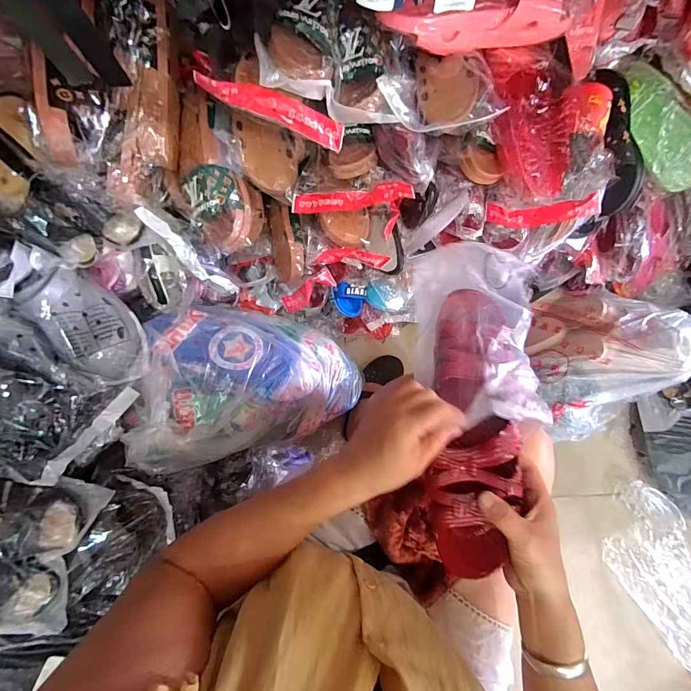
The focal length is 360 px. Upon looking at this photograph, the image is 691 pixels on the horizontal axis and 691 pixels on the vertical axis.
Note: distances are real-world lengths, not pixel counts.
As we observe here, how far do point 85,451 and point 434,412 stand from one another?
0.538 meters

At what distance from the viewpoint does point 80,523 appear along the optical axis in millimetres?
546

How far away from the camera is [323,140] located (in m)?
0.519

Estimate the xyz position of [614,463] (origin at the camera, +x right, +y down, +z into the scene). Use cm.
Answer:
(66.6, 29.0, 84.5)

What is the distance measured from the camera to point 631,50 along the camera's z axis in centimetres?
65.5

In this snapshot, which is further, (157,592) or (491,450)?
(491,450)

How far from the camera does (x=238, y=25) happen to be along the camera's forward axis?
604 millimetres

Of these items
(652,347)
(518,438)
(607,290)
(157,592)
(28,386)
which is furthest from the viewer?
(607,290)

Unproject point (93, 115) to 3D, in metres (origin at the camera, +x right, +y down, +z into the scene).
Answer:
(-0.315, -0.292, 0.488)

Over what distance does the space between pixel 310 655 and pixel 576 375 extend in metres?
0.732

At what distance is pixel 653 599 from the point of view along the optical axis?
30.81 inches

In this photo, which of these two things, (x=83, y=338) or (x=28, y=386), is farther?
(x=83, y=338)

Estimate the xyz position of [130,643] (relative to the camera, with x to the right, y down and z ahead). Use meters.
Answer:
(-0.138, 0.194, 0.248)

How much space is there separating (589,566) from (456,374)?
0.815 m

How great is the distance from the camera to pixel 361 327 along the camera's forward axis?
3.171 ft

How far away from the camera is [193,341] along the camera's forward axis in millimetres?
661

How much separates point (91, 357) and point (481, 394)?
584mm

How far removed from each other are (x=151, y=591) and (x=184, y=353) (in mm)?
411

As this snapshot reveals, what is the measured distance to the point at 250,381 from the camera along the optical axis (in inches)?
24.92

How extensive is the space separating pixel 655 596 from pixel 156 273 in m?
1.256

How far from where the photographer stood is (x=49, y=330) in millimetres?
584

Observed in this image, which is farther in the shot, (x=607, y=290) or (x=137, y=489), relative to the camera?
(x=607, y=290)

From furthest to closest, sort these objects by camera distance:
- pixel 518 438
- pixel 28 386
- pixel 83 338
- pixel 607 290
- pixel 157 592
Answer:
pixel 607 290, pixel 83 338, pixel 28 386, pixel 518 438, pixel 157 592
